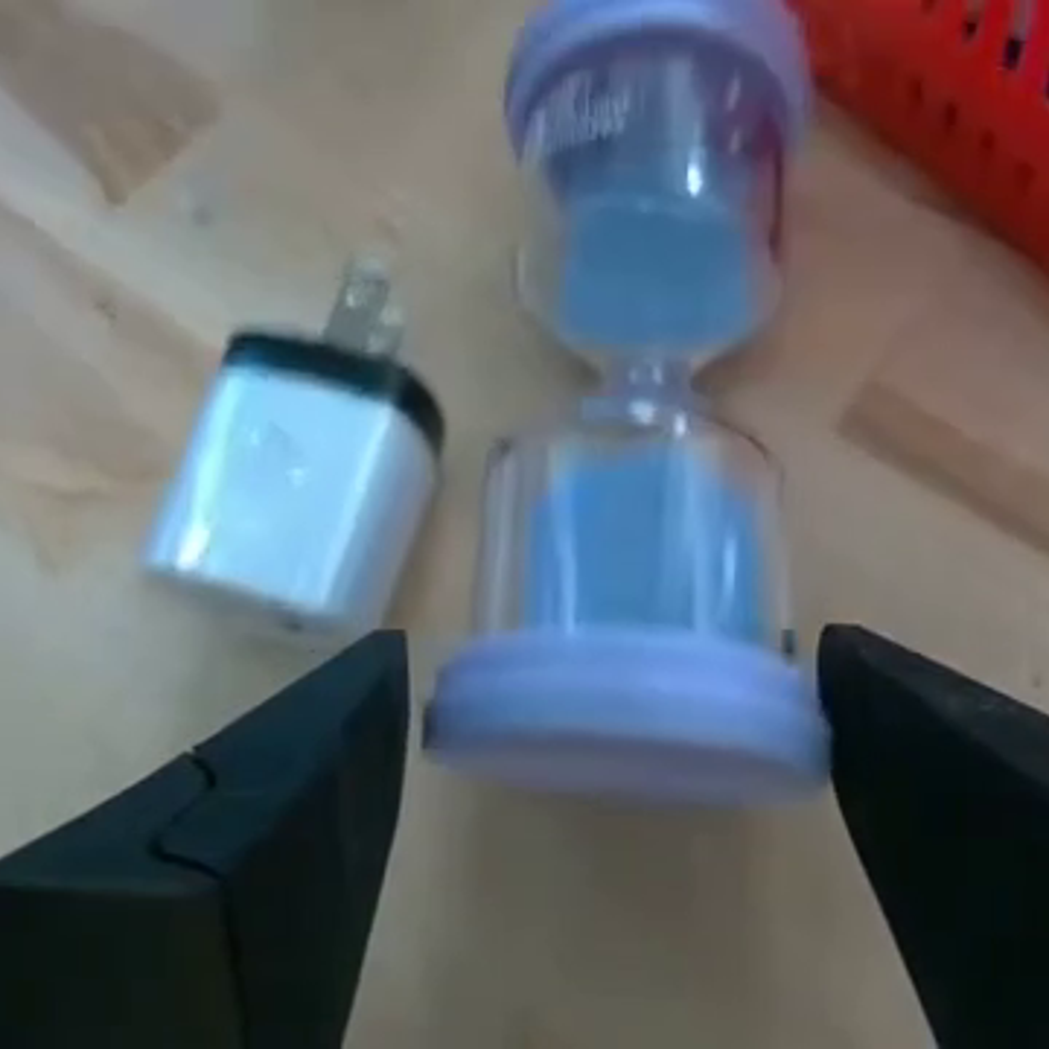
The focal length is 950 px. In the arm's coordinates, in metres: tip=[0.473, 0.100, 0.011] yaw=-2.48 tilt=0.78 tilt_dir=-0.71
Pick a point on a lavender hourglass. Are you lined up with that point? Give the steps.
Lavender hourglass: at (633, 499)
Spot straight below the gripper: (634, 678)
Gap right in the image ≈ 0.002 m
Gap up in the image ≈ 0.015 m
Image right, in the arm's axes = (cos(yaw), sin(yaw)) = (cos(-2.48), sin(-2.48)) = (-0.789, -0.614)
Image up, in the arm's axes = (-sin(yaw), cos(yaw)) = (0.614, -0.789)
Move = gap right · image right + gap up · image up = 0.002 · (-0.789, -0.614) + 0.015 · (0.614, -0.789) = (0.008, -0.013) m
Goal = tip + move = (0.473, 0.100) + (0.008, -0.013) = (0.481, 0.087) m
Length of the move = √(0.008² + (-0.013)²) = 0.015 m
Lined up (within 0.02 m)? 0.015 < 0.02, so yes
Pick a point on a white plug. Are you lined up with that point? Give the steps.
White plug: at (287, 479)
Spot straight below the gripper: (634, 678)
Gap right in the image ≈ -0.040 m
Gap up in the image ≈ 0.024 m
Image right, in the arm's axes = (cos(yaw), sin(yaw)) = (cos(-2.48), sin(-2.48)) = (-0.789, -0.614)
Image up, in the arm's axes = (-sin(yaw), cos(yaw)) = (0.614, -0.789)
Move = gap right · image right + gap up · image up = -0.040 · (-0.789, -0.614) + 0.024 · (0.614, -0.789) = (0.046, 0.006) m
Goal = tip + move = (0.473, 0.100) + (0.046, 0.006) = (0.519, 0.106) m
Length of the move = √(0.046² + 0.006²) = 0.046 m
Lined up (within 0.02 m)? 0.046 ≥ 0.02, so no
